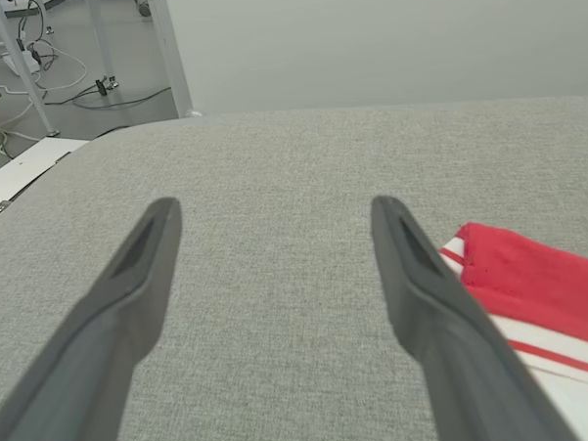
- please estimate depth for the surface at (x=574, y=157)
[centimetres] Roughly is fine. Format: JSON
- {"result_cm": 33}
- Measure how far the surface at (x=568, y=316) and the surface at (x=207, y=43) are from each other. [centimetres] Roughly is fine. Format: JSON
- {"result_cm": 61}
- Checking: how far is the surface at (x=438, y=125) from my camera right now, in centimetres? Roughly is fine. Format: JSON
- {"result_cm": 39}
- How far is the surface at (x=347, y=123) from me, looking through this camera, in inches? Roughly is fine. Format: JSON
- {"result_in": 16}
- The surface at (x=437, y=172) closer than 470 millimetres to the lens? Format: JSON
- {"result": true}
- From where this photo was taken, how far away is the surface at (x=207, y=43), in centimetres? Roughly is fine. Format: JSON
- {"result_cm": 68}
